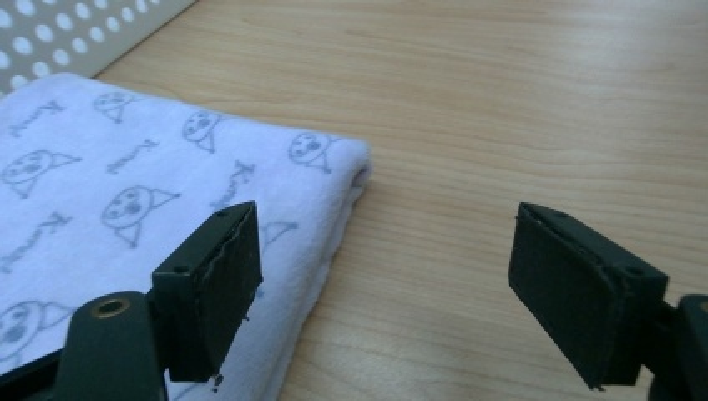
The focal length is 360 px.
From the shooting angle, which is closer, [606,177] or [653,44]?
[606,177]

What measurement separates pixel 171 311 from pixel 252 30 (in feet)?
0.876

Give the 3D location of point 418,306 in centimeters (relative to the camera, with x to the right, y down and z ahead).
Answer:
(2.4, 4.0, 13.7)

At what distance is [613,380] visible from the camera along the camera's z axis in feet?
0.215

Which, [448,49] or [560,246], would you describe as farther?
[448,49]

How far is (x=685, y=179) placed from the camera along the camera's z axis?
0.167 metres

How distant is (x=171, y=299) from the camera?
6.3 centimetres

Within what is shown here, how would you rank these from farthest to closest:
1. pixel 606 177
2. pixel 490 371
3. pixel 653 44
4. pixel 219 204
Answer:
pixel 653 44, pixel 606 177, pixel 219 204, pixel 490 371

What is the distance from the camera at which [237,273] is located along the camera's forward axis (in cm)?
8.2

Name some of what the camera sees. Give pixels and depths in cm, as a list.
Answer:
- cloth (126, 208): 14.2 cm
- basket (75, 25): 22.7 cm

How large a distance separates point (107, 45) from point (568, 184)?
300mm

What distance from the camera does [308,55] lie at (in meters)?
0.252

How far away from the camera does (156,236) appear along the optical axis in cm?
13.3

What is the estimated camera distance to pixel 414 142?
19.2cm

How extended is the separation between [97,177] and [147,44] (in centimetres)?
17.1

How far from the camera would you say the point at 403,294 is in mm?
140

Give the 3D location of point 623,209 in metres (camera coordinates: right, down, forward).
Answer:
(0.119, 0.004, 0.159)

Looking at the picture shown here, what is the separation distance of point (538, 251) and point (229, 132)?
5.25 inches
